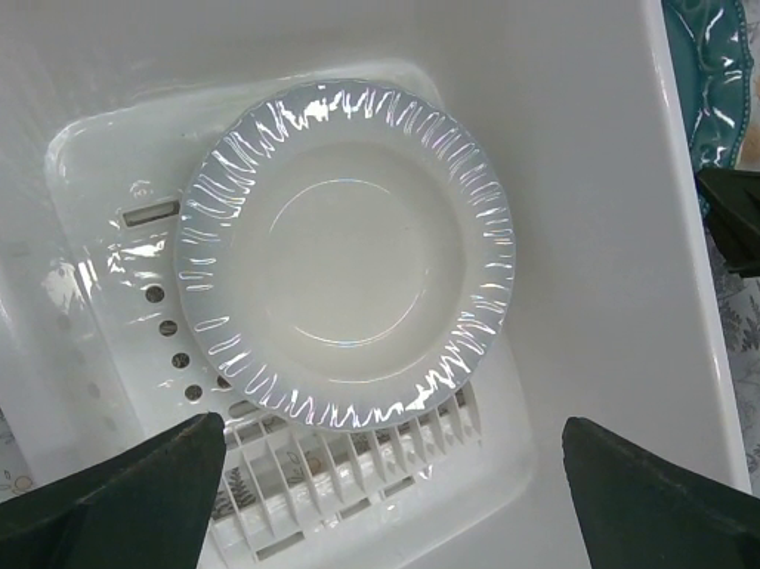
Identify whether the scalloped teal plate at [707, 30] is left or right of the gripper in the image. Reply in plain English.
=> In this image, the scalloped teal plate at [707, 30] sits on the gripper's right.
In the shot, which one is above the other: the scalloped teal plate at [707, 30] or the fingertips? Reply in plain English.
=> The scalloped teal plate at [707, 30] appears above the fingertips in the shot.
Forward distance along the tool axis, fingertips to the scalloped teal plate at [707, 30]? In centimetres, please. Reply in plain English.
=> The forward offset of the scalloped teal plate at [707, 30] from the gripper's fingertips along the gripper's pointing direction is 34.9 centimetres.
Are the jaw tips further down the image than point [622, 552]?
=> No.
